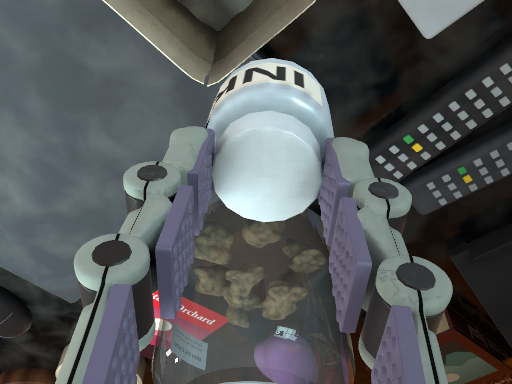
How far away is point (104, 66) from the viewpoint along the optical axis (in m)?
0.334

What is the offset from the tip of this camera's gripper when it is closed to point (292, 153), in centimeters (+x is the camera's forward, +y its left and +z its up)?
(0.4, -0.8, 1.2)

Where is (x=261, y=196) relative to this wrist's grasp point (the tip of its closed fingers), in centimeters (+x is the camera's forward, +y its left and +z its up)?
(1.3, 0.1, -0.1)

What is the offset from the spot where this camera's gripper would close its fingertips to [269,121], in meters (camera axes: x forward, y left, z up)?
(0.003, -0.001, 0.022)

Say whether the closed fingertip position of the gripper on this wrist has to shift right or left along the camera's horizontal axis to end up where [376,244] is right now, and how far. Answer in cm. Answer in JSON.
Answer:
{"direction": "right", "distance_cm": 2.4}

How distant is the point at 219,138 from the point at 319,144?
0.033 m

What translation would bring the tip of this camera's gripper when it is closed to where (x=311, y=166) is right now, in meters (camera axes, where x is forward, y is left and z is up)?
(0.006, -0.014, 0.008)

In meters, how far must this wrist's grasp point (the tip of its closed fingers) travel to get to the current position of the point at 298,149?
0.017

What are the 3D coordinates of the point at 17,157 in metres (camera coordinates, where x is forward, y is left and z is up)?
(0.389, 0.197, 0.028)

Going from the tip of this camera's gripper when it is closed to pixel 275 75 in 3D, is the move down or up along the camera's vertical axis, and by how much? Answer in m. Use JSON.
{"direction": "up", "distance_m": 0.040}

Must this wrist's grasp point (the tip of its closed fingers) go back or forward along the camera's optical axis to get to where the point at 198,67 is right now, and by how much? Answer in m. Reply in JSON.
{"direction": "forward", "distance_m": 0.076}

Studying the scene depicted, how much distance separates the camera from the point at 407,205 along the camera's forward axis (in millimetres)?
118

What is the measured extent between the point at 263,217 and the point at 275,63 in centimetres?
5.7

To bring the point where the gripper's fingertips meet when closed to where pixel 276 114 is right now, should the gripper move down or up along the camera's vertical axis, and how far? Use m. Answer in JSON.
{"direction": "up", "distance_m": 0.025}

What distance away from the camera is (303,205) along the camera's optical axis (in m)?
0.154

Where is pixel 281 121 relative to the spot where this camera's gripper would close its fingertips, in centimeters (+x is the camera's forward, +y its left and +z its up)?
(0.4, -0.5, 2.2)

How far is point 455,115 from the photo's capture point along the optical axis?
36.7cm

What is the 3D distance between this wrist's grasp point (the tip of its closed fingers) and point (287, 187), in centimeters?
1.3

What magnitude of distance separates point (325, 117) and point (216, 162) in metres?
0.040

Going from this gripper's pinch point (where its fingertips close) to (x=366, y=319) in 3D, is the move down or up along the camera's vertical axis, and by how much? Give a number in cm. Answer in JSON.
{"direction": "down", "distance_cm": 2.8}
